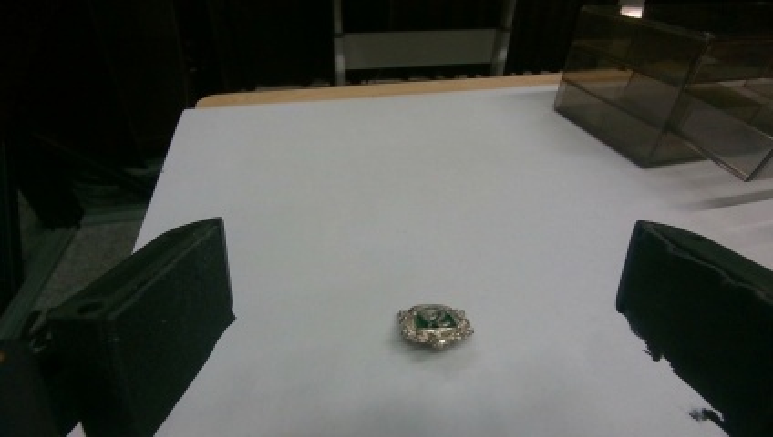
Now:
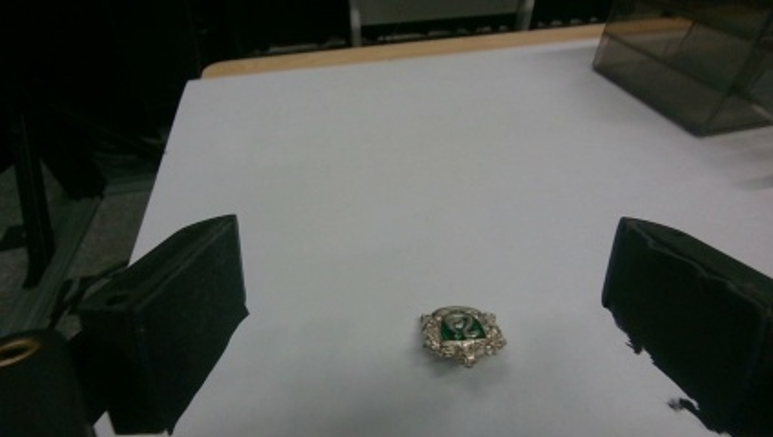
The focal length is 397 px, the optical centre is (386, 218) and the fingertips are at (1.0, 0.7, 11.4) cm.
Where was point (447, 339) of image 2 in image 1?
[421, 327]
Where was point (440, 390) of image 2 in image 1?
[416, 375]
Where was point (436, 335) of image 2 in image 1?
[412, 325]
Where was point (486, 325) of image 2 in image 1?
[457, 317]
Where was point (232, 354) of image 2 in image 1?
[217, 357]
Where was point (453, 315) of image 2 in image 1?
[427, 310]
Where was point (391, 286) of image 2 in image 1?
[371, 288]
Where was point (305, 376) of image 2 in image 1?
[290, 368]
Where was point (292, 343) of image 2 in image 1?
[278, 341]
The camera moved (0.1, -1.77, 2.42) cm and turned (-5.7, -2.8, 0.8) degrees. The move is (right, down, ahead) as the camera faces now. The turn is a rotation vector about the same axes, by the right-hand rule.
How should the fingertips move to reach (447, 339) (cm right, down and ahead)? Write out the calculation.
Same point in image 1: (421, 327)
Lens distortion: small
With the camera's turn undone = (421, 327) rotated by (5.7, 2.8, -0.8) degrees = (441, 285)
Disparity in y = 285 - 339 = -54 px
Pixels from centre = 285 - 218 = 67 px
Depth = (focal length · move down - pixels from centre · move ahead) / disparity = (397 · (-1.77) - 67 · 2.42) / (-54) = (-702.69 - 162.14) / (-54) = -864.83 / (-54) = 16.0 cm
Right of the camera = (x - centre x) · depth / focal length = (447 - 386) · 16.0 / 397 = 2.5 cm
Down from the camera = (y - centre y) · depth / focal length = (339 - 218) · 16.0 / 397 = 4.9 cm
Offset = (right, down, depth) - fingertips = (2.5, 4.9, 16.0) - (1.0, 0.7, 11.4) = (1.5, 4.2, 4.6) cm
If I closed now, would that point be between the fingertips? no
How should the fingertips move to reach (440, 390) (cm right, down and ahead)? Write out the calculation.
Same point in image 1: (416, 375)
Lens distortion: small
With the camera's turn undone = (416, 375) rotated by (5.7, 2.8, -0.8) degrees = (436, 331)
Disparity in y = 331 - 390 = -59 px
Pixels from centre = 331 - 218 = 113 px
Depth = (focal length · move down - pixels from centre · move ahead) / disparity = (397 · (-1.77) - 113 · 2.42) / (-59) = (-702.69 - 273.46) / (-59) = -976.15 / (-59) = 16.5 cm
Right of the camera = (x - centre x) · depth / focal length = (440 - 386) · 16.5 / 397 = 2.2 cm
Down from the camera = (y - centre y) · depth / focal length = (390 - 218) · 16.5 / 397 = 7.1 cm
Offset = (right, down, depth) - fingertips = (2.2, 7.1, 16.5) - (1.0, 0.7, 11.4) = (1.2, 6.4, 5.1) cm
If I closed now, would that point be between the fingertips? no
